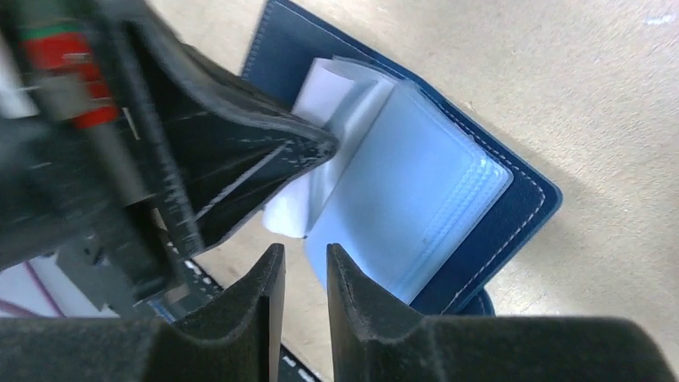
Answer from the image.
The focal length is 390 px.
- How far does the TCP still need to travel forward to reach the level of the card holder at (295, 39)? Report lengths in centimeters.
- Around 9.0 cm forward.
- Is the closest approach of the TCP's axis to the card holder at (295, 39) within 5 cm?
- Yes.
